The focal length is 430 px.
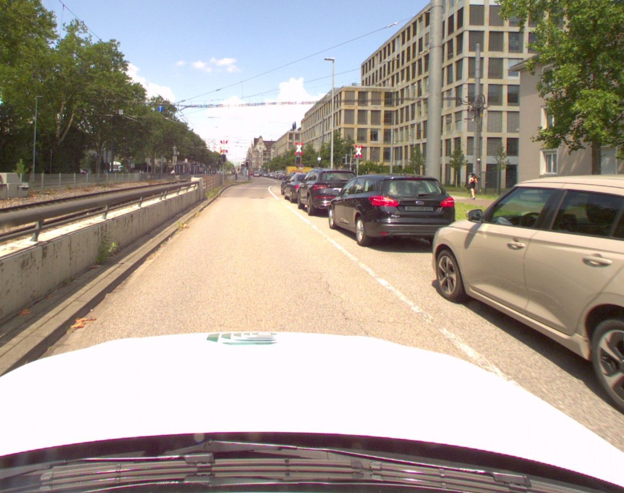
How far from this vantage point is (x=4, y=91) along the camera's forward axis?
3614 centimetres

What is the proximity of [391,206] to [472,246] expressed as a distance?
3.53m

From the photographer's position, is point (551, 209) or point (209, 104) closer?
point (551, 209)

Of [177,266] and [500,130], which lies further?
[500,130]

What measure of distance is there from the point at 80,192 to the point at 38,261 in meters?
24.4

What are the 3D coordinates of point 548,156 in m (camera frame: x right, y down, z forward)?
(16.33, -6.52, 33.58)

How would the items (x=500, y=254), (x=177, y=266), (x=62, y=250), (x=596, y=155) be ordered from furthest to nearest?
1. (x=596, y=155)
2. (x=177, y=266)
3. (x=62, y=250)
4. (x=500, y=254)

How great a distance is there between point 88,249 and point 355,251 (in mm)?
4789

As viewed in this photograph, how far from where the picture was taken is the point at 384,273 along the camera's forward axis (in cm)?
675

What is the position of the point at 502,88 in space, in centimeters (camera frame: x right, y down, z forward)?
(2615, -2207, 6372)

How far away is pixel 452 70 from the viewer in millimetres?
66199

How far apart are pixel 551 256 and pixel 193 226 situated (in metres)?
8.86

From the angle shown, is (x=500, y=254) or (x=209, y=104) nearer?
(x=500, y=254)

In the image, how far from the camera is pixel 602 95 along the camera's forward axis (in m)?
21.0

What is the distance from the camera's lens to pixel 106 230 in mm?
6423

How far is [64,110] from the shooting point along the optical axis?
146 ft

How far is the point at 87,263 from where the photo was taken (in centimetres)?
573

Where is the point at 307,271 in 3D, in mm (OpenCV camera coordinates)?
(-136, 349, 6739)

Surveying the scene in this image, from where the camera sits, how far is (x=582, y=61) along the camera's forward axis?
2141cm

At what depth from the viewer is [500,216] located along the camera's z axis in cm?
502

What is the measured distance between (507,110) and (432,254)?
66103 mm

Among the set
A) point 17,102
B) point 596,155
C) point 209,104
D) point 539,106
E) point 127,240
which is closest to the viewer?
point 127,240

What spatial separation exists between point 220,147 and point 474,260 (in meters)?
39.2
